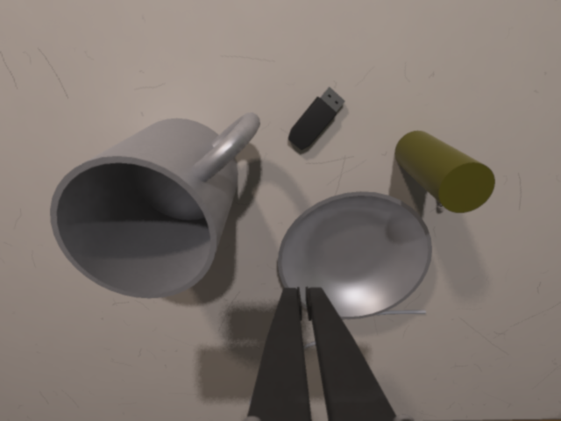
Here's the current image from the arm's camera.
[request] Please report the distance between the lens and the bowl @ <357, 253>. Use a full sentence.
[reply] In this image, the depth of the bowl @ <357, 253> is roughly 0.263 m.
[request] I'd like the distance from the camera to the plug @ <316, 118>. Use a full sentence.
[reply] The plug @ <316, 118> appears at a camera distance of 0.213 m.
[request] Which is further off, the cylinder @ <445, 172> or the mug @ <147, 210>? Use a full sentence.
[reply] Depth comparison of the cylinder @ <445, 172> and the mug @ <147, 210>: the farther is the mug.
